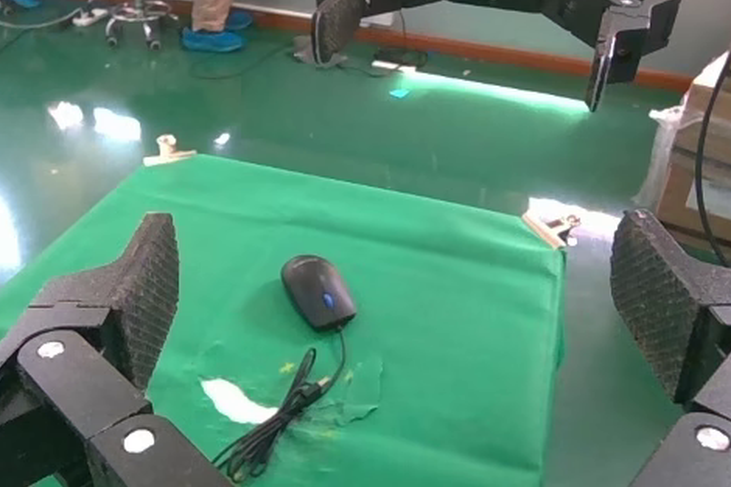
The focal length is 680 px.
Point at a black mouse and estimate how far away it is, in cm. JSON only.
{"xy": [319, 290], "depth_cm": 73.2}
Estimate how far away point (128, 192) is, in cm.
91.7
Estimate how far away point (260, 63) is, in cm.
330.8
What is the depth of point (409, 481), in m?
0.572
